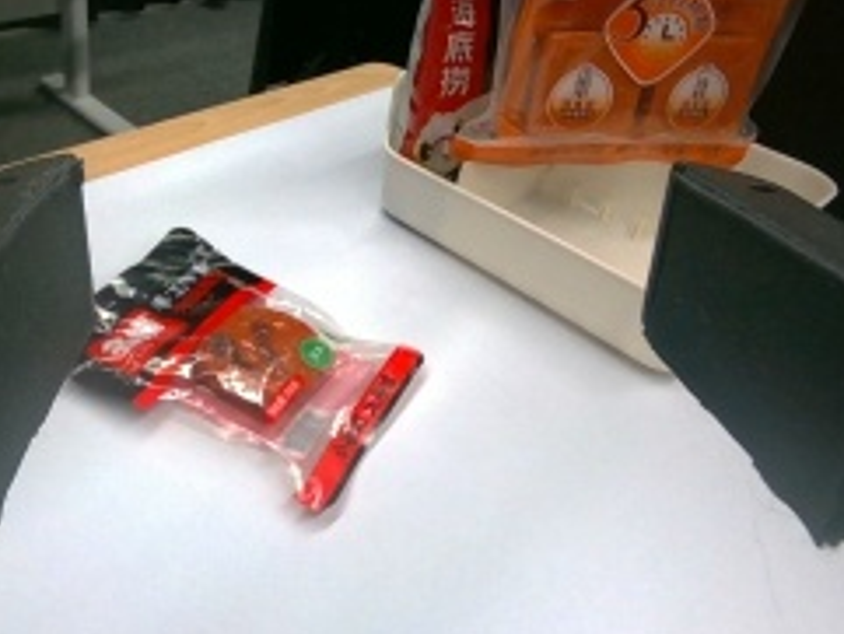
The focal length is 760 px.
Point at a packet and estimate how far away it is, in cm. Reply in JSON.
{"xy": [211, 341], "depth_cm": 35.7}
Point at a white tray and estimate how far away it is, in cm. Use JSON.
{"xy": [583, 257], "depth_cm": 40.0}
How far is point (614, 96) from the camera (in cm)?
41.1
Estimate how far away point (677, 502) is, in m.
0.340
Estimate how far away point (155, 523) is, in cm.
29.5
